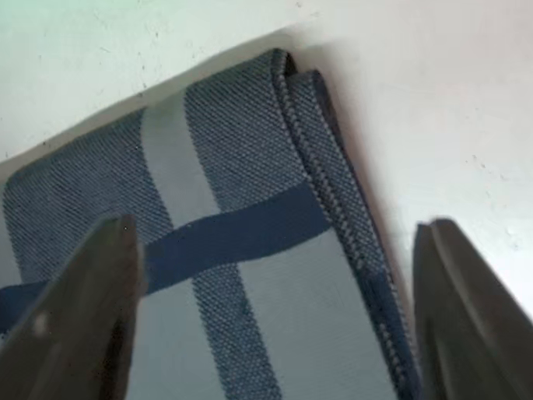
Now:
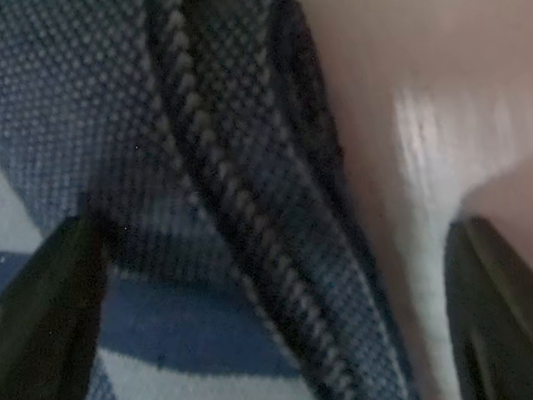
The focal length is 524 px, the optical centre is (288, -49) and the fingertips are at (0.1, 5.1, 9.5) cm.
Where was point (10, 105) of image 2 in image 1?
[213, 123]
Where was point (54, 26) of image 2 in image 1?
[235, 88]
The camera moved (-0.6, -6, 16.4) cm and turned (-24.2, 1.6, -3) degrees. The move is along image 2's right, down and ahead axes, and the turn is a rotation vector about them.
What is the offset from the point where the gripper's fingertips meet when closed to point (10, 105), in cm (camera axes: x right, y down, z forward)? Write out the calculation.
Match in image 1: (213, 123)
Lens distortion: small, but non-square pixels can throw off triangulation
Depth ≈ 9.8 cm
Right of the camera ≈ -5.2 cm
Down from the camera ≈ 2.7 cm
From the fingertips = (right, down, depth) - fingertips = (-5.2, 2.7, 9.8) - (0.1, 5.1, 9.5) = (-5.3, -2.4, 0.3) cm
Would the fingertips close on that exact spot? no
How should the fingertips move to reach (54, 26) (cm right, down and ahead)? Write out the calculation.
Match in image 1: (235, 88)
Lens distortion: small, but non-square pixels can throw off triangulation
Depth ≈ 9.1 cm
Right of the camera = (x - centre x) · depth / focal length = (54 - 288) · 9.1 / 524 = -4.1 cm
Down from the camera = (y - centre y) · depth / focal length = (26 - (-49)) · 9.1 / 524 = 1.3 cm
From the fingertips = (right, down, depth) - fingertips = (-4.1, 1.3, 9.1) - (0.1, 5.1, 9.5) = (-4.2, -3.8, -0.4) cm
Would the fingertips close on that exact spot? no
